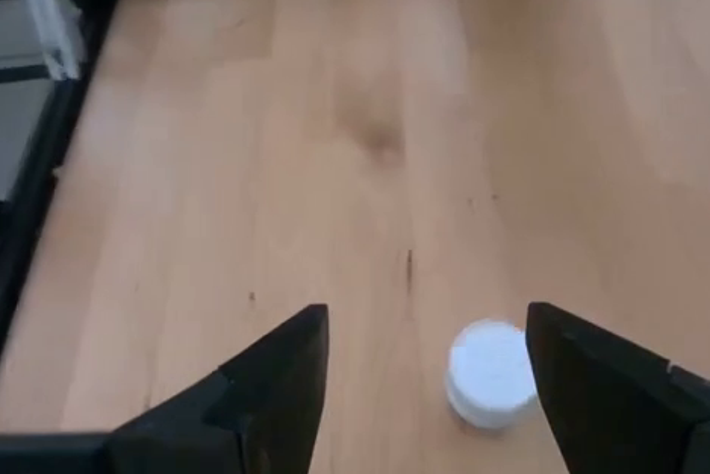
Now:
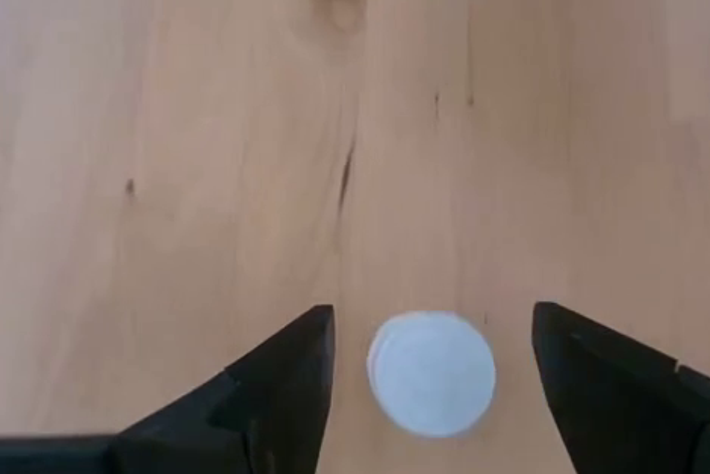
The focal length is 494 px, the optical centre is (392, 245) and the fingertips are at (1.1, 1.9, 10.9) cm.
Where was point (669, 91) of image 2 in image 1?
[651, 164]
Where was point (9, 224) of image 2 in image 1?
[170, 331]
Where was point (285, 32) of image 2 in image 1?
[350, 173]
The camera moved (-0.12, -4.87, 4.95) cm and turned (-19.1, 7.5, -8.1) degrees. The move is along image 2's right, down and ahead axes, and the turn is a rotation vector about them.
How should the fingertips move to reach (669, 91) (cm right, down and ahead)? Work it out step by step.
In image 1: (651, 164)
Lens distortion: small
Without the rotation = (651, 164) rotated by (19.1, -7.5, 8.1) degrees = (616, 26)
Shift in y = 26 − 91 = -65 px
Pixels from centre = 26 − 245 = -219 px
Depth = (focal length × move down − pixels from centre × move ahead) ÷ shift = (494 × (-4.87) − (-219) × 4.95) ÷ (-65) = (-2405.78 − (-1084.05)) ÷ (-65) = -1321.73 ÷ (-65) = 20.3 cm
Right of the camera ≈ 11.6 cm
Down from the camera ≈ -6.4 cm
From the fingertips = (right, down, depth) − fingertips = (11.6, -6.4, 20.3) − (1.1, 1.9, 10.9) = (10.5, -8.3, 9.4) cm
Between the fingers? no
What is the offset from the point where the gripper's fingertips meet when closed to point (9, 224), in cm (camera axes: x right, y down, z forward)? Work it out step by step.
In image 1: (170, 331)
Lens distortion: small
Without the rotation = (170, 331) rotated by (19.1, -7.5, 8.1) degrees = (85, 125)
Shift in y = 125 − 224 = -99 px
Pixels from centre = 125 − 245 = -120 px
Depth = (focal length × move down − pixels from centre × move ahead) ÷ shift = (494 × (-4.87) − (-120) × 4.95) ÷ (-99) = (-2405.78 − (-594)) ÷ (-99) = -1811.78 ÷ (-99) = 18.3 cm
Right of the camera = (x − centre x) × depth ÷ focal length = (9 − 392) × 18.3 ÷ 494 = -14.2 cm
Down from the camera = (y − centre y) × depth ÷ focal length = (224 − 245) × 18.3 ÷ 494 = -0.8 cm
From the fingertips = (right, down, depth) − fingertips = (-14.2, -0.8, 18.3) − (1.1, 1.9, 10.9) = (-15.3, -2.7, 7.4) cm
Between the fingers? no
